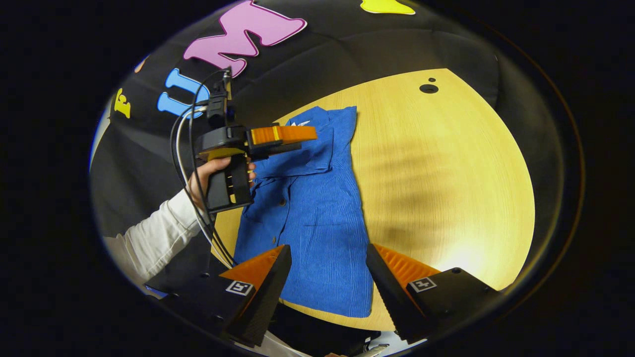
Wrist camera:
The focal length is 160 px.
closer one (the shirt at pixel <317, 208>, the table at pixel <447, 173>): the table
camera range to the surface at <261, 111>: 620 mm
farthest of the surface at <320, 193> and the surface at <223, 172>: the surface at <320, 193>
